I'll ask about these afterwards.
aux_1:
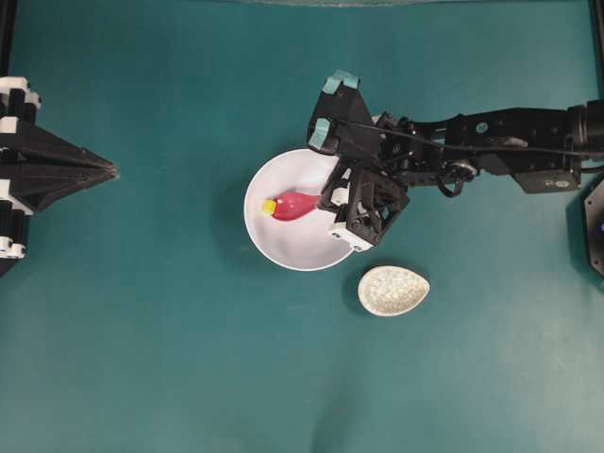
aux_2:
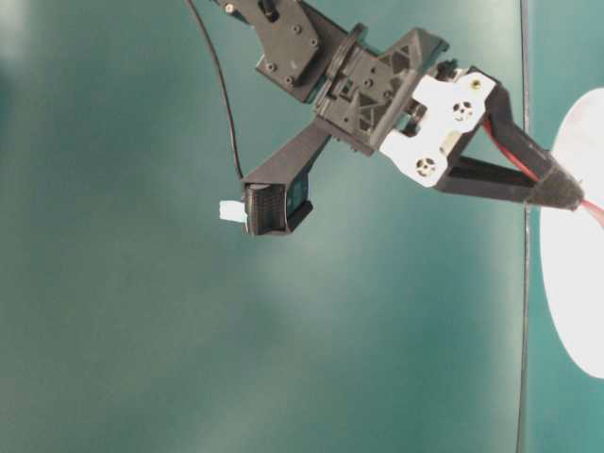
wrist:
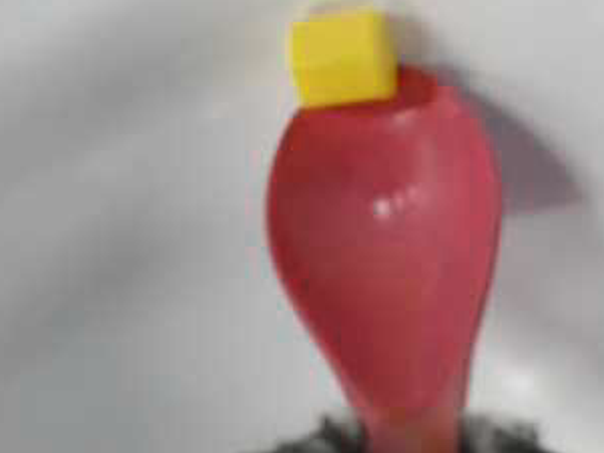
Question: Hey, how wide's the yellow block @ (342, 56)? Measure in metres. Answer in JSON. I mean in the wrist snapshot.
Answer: {"answer_m": 0.015}

